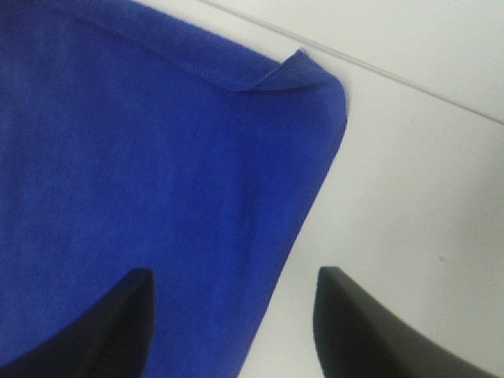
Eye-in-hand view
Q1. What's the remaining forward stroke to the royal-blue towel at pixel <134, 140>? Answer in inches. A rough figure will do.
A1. 7 in.

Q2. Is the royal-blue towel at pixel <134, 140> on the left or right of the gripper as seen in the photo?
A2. Left.

